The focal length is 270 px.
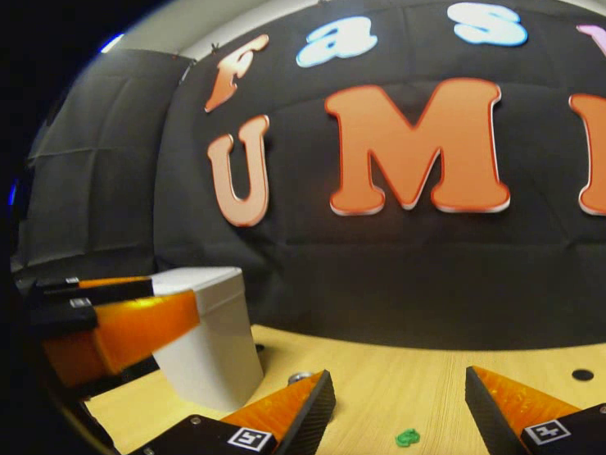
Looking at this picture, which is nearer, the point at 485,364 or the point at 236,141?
the point at 485,364

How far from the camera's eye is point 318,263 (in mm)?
606

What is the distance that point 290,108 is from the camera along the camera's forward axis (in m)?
0.592

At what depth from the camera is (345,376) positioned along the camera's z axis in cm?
47.4

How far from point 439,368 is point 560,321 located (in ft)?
1.042

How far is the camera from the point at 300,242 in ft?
2.026

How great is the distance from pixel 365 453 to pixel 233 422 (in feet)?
1.098

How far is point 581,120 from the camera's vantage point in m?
0.245

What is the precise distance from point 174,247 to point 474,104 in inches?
34.52

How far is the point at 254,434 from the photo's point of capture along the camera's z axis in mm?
68

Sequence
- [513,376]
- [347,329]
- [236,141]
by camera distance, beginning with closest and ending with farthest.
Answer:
[513,376] < [347,329] < [236,141]

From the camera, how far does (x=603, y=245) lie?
0.252m

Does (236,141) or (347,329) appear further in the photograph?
(236,141)

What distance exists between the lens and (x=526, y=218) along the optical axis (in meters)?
0.350

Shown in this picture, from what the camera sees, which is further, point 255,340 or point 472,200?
point 255,340

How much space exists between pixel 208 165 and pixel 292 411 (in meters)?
0.755

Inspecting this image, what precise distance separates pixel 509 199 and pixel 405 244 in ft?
0.758

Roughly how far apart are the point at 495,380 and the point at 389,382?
1.448 feet

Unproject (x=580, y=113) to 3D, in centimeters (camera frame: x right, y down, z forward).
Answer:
(49.9, -30.6, 24.4)

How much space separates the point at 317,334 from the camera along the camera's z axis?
0.676 meters

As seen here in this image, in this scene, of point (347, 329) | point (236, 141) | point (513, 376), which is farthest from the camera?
point (236, 141)

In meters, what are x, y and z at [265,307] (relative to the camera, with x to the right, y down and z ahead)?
(-0.123, 0.263, 0.749)

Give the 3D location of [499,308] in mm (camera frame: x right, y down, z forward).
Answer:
(401, 190, 404)
